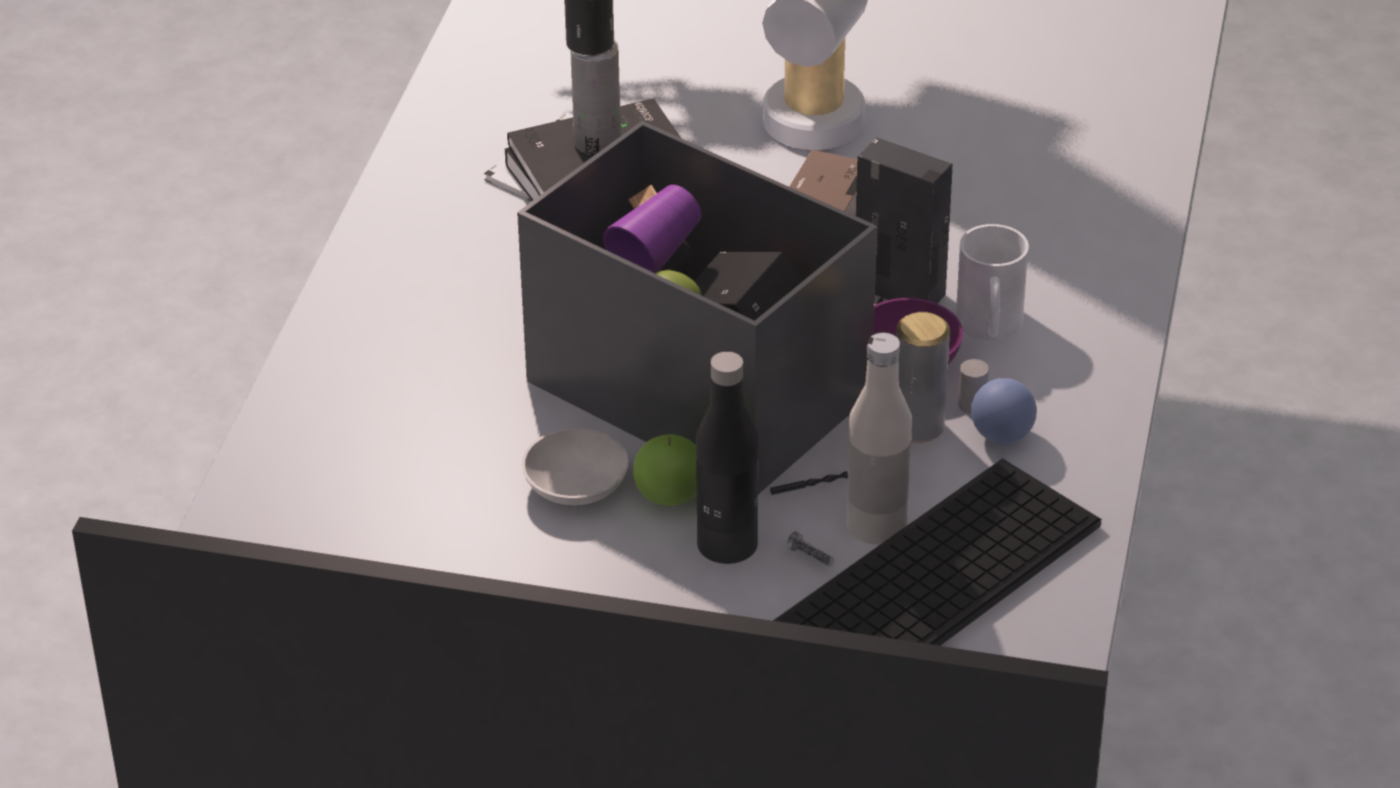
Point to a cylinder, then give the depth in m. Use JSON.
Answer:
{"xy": [971, 382], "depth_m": 3.267}

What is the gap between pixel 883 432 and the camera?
3053mm

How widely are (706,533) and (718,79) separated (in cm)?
82.9

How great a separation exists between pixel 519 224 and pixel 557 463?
0.802ft

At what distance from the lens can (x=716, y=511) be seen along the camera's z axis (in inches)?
121.33

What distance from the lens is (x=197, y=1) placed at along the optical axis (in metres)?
5.501

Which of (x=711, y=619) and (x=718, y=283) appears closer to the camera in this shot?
(x=711, y=619)

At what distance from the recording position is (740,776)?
292.4 centimetres

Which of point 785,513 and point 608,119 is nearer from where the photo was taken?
point 785,513

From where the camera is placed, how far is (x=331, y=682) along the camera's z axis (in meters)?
2.967

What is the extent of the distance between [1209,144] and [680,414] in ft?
7.102

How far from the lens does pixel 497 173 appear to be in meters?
3.608

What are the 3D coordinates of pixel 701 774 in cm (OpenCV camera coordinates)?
(0.1, 34.9, 293.4)

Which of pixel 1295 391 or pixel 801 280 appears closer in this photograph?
pixel 801 280

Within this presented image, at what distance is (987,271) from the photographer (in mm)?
3329

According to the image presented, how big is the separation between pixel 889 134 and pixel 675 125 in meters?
0.247

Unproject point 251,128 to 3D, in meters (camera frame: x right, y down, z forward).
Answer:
(-0.731, -0.433, 5.209)

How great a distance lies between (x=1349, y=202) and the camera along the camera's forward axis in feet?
16.503
